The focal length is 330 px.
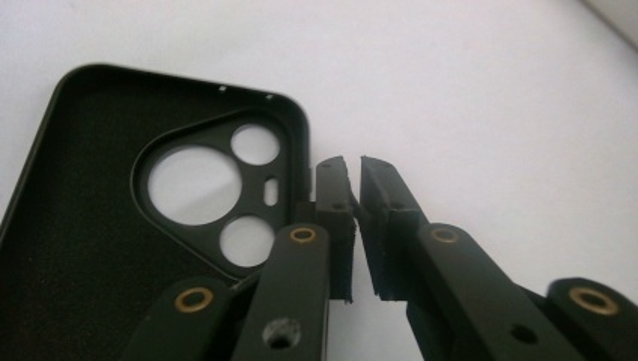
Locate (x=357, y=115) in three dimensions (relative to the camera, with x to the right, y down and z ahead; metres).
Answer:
(0.017, -0.029, 0.145)

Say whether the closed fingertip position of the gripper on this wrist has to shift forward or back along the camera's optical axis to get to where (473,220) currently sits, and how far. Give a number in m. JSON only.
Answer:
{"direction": "forward", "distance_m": 0.030}

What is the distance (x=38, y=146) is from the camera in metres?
0.091

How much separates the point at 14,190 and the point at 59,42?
2.23 inches

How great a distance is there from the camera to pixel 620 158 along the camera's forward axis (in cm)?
19.5

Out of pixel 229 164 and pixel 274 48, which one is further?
pixel 274 48

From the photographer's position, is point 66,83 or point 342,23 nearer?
point 66,83

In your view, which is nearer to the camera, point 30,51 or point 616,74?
point 30,51

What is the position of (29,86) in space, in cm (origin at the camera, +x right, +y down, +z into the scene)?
(-9.5, -3.1, 10.6)

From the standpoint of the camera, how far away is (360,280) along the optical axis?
115 mm

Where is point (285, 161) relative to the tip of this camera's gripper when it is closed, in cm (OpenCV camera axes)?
(-2.2, -0.9, 0.9)

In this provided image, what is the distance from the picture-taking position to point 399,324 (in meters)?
0.113

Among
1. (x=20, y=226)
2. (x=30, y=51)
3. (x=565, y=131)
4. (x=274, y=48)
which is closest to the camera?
(x=20, y=226)

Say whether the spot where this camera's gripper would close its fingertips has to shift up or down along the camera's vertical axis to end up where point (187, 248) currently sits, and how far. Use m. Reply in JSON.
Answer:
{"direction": "down", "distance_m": 0.019}

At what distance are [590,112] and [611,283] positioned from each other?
11.3 cm

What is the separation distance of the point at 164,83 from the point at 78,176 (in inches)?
1.61

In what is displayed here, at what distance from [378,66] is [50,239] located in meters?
0.146

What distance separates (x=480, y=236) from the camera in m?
0.139

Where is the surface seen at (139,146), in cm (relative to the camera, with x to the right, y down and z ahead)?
(-5.9, -1.1, 10.6)

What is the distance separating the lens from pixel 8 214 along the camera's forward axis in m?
0.082

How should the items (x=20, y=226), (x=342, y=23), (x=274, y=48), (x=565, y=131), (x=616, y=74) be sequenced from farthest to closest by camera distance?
(x=616, y=74) → (x=565, y=131) → (x=342, y=23) → (x=274, y=48) → (x=20, y=226)

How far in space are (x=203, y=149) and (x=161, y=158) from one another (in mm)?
14

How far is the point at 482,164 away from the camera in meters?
0.157

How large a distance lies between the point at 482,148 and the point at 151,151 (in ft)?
0.481

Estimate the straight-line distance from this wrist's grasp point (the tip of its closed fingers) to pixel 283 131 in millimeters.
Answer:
34

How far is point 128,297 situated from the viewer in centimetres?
9.0

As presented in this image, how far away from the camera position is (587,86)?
21.8 cm
